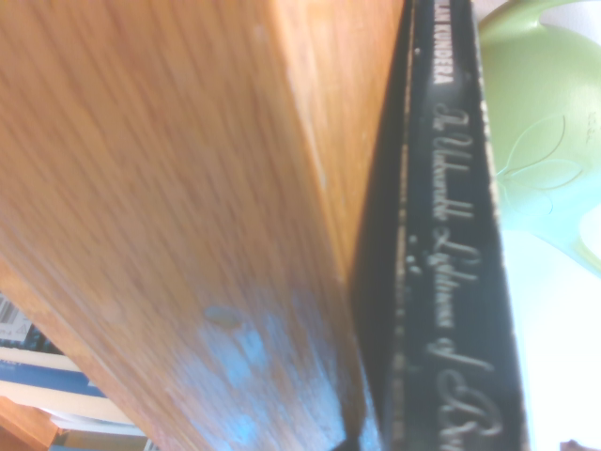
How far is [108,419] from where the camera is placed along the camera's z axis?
1.422ft

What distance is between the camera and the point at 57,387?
0.395 m

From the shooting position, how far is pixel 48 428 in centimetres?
48.2

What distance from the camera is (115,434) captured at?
477 millimetres

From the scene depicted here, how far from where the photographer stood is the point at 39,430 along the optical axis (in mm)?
474

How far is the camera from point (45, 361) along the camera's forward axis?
1.239 feet

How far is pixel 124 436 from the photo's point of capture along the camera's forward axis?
1.554 ft
